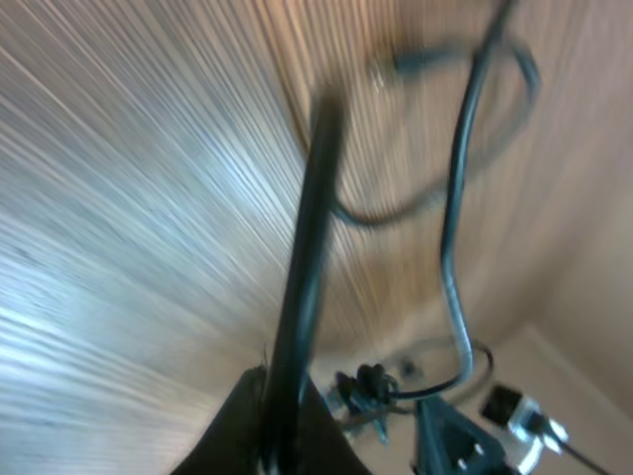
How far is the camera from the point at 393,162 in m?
0.204

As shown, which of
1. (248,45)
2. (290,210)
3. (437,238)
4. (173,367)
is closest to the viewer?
(248,45)

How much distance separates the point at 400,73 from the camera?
16.6cm

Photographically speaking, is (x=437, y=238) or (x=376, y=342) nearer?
(x=437, y=238)

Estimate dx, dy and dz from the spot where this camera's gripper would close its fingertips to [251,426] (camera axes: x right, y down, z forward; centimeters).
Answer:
(-0.1, -0.5, -2.9)

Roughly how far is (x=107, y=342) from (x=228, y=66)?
0.415ft

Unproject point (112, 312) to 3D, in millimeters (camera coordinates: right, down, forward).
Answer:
(-82, 30, 165)

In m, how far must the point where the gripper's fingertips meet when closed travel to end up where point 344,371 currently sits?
0.316

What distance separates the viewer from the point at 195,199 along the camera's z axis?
0.491ft

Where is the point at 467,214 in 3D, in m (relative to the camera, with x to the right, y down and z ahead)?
(0.102, -0.016, 0.300)

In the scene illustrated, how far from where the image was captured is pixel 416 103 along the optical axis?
0.604ft

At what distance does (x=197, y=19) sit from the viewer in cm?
10.8

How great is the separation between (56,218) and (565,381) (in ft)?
3.670

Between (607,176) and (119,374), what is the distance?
46.1 centimetres

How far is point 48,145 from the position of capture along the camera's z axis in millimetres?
106

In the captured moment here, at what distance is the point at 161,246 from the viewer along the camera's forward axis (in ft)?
0.509

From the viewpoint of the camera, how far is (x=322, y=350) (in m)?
0.326

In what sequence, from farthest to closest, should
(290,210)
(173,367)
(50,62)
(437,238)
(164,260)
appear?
1. (437,238)
2. (173,367)
3. (290,210)
4. (164,260)
5. (50,62)

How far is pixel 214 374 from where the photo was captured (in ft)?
0.832

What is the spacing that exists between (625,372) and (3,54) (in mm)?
1040

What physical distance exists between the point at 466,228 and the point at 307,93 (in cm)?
20.7

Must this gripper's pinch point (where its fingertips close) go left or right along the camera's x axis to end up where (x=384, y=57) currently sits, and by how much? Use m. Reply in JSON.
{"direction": "right", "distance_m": 0.033}

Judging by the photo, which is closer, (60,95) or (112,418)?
(60,95)

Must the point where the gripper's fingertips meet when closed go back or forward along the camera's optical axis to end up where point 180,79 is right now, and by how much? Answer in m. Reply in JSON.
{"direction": "forward", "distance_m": 0.021}

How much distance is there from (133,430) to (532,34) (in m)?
0.295

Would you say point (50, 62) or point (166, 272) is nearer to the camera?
point (50, 62)

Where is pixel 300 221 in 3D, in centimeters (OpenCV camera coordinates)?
(-0.8, -0.7, 19.6)
